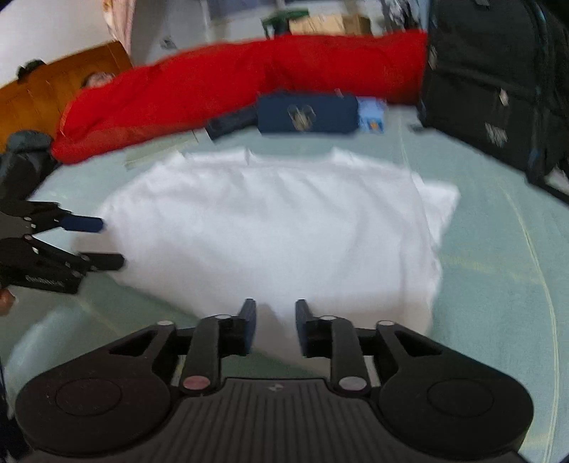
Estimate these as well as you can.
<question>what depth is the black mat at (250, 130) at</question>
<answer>This image doesn't seem to have a black mat in it.</answer>
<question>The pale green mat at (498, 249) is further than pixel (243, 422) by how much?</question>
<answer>Something like 14.4 cm.</answer>
